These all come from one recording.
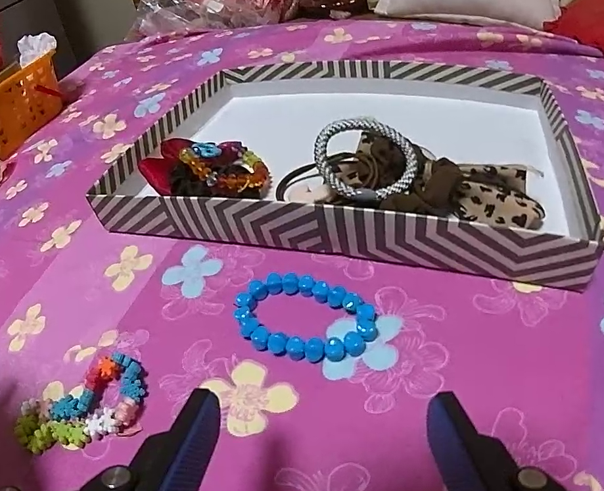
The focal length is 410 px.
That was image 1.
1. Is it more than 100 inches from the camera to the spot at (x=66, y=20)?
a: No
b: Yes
a
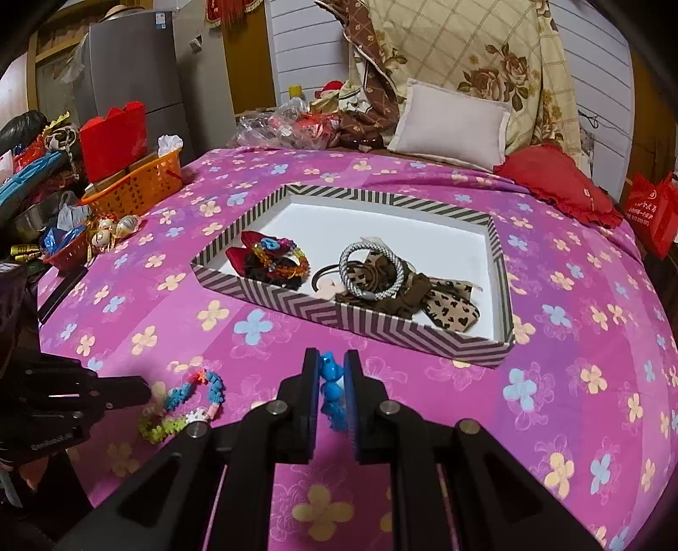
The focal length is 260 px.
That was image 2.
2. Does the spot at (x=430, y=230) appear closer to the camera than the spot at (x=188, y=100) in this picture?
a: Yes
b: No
a
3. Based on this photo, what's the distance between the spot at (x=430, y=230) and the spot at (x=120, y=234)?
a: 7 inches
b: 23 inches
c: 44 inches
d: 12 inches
b
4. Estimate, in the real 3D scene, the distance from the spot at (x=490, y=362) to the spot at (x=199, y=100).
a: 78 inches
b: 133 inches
a
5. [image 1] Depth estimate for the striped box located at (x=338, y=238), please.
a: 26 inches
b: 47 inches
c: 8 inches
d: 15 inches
c
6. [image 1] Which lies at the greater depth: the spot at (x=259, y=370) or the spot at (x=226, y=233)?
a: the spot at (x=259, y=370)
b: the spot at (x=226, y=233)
b
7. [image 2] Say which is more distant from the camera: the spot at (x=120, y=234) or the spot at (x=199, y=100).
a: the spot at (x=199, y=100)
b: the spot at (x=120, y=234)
a
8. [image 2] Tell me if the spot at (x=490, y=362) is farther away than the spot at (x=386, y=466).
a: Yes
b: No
a
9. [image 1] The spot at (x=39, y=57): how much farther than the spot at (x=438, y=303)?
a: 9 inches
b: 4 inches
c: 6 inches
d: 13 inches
d
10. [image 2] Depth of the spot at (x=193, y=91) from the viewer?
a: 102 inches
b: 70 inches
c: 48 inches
c
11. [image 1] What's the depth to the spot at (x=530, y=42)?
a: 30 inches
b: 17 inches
b
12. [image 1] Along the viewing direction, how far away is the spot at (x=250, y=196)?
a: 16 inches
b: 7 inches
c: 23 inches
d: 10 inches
d
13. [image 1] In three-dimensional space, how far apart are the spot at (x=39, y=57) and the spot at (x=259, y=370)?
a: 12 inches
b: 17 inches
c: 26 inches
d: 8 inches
c
